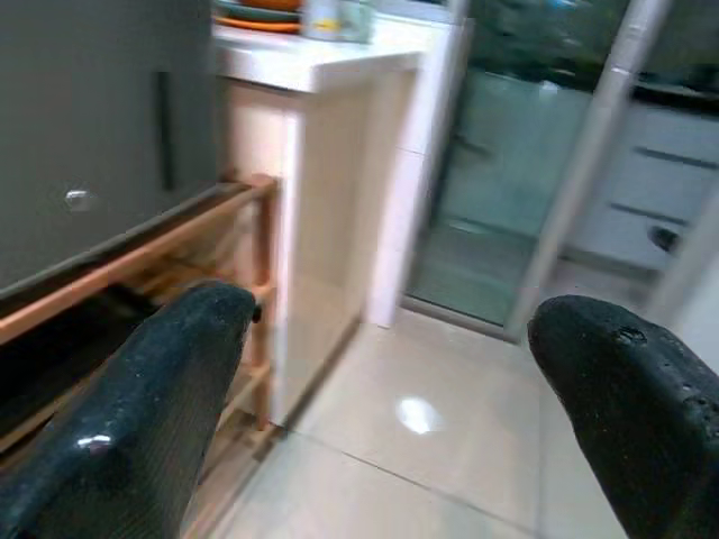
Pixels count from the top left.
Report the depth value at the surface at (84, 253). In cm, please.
39.9

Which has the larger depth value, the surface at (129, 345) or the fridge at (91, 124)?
fridge at (91, 124)

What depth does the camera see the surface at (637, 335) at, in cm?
7.3

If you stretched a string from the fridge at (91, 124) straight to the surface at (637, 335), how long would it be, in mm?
413

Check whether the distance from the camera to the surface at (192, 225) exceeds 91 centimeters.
no

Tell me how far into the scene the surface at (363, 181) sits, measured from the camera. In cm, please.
93.1

